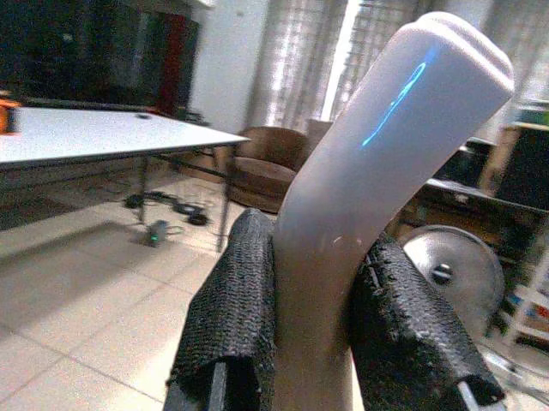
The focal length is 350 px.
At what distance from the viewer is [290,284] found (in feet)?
0.237

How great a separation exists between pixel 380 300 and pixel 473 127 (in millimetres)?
38

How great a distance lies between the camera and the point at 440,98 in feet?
0.208

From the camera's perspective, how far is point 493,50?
0.222ft

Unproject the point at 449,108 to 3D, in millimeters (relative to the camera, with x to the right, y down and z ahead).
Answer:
(32, -18, 64)

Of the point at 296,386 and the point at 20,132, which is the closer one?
the point at 296,386

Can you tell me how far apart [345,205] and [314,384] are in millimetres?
43

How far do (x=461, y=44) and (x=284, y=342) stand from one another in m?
0.069

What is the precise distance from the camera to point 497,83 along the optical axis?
0.064m

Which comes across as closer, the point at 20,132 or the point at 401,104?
the point at 401,104

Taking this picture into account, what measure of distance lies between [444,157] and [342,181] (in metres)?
0.021

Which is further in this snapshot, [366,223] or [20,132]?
[20,132]

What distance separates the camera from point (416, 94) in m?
0.064

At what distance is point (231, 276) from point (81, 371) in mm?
1137

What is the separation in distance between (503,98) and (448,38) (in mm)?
16

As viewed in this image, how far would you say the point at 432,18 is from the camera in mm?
67

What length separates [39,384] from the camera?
2.968ft

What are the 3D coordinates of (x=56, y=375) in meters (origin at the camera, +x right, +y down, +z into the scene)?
(-0.593, 0.466, 0.937)

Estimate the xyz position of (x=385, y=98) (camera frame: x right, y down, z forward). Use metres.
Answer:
(0.021, -0.020, 0.066)

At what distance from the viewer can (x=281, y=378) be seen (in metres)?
0.080

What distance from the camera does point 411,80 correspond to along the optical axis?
64 millimetres
